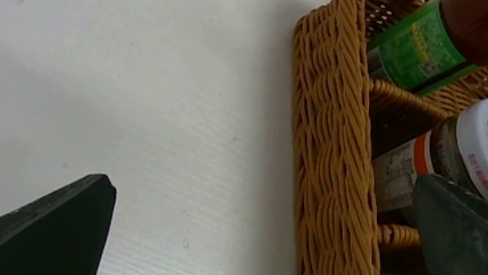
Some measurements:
From the fingertips, the distance to the wicker tray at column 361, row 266 comes to 10 centimetres.
